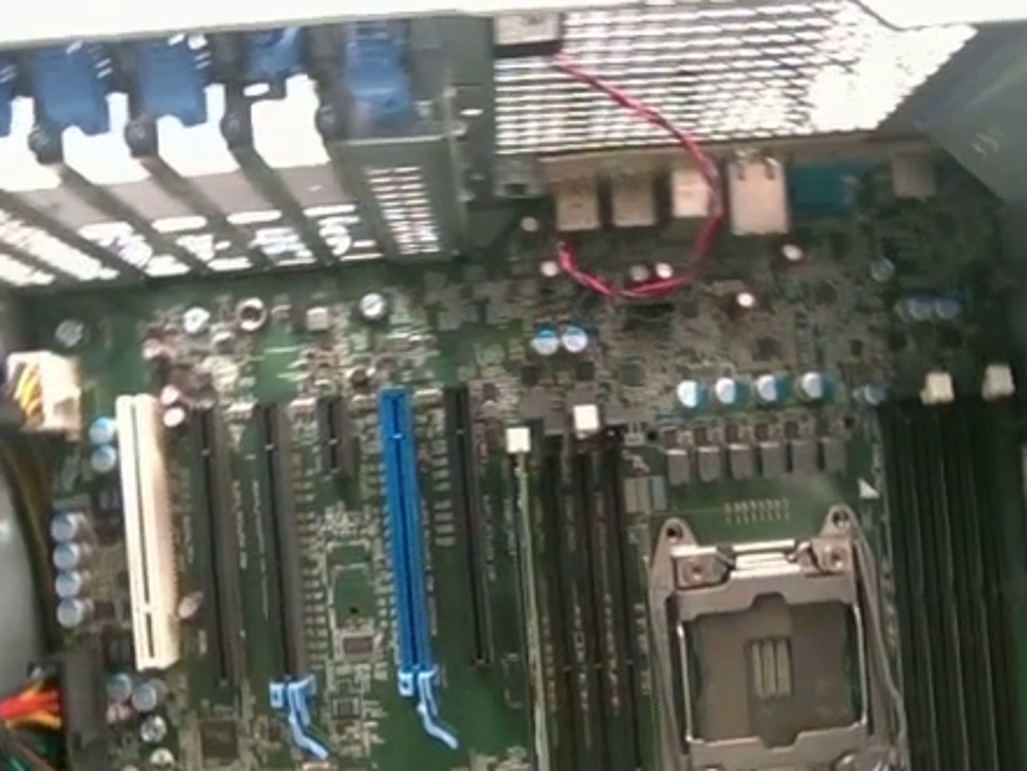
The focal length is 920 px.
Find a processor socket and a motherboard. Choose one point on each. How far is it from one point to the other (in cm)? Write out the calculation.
Processor socket: at (765, 655), depth ≈ 30.7 cm
Motherboard: at (345, 597), depth ≈ 30.7 cm
Offset in the image plane ≈ 14.2 cm
Depth offset = 30.7 - 30.7 = 0.0 cm
Total distance = sqrt(offset in the image plane^2 + depth offset^2) = sqrt(14.2^2 + 0.0^2) = 14.2 cm
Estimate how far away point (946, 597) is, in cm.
30.8
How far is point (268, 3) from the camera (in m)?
0.157
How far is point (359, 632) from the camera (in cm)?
30.6
